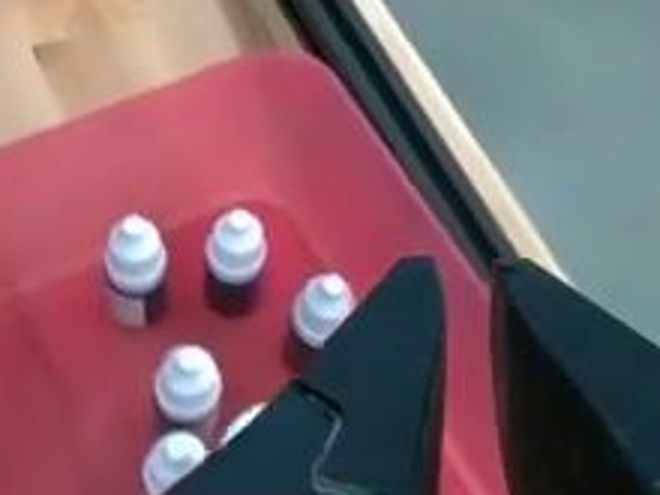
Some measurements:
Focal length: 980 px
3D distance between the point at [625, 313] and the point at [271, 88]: 113.6 centimeters
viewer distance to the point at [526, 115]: 150.1 centimeters
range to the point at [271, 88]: 30.4 centimeters
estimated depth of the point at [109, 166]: 29.6 centimeters
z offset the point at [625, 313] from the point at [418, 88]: 97.7 centimeters
